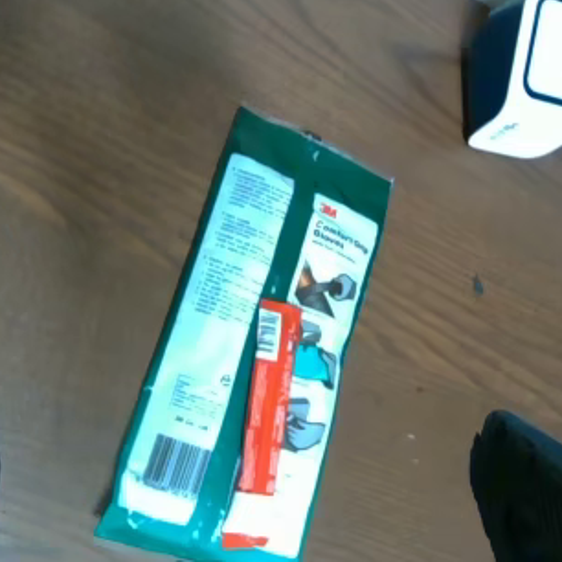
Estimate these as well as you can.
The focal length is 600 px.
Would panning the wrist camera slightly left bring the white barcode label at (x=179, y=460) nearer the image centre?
yes
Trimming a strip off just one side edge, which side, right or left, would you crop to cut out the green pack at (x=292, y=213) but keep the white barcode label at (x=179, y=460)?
right
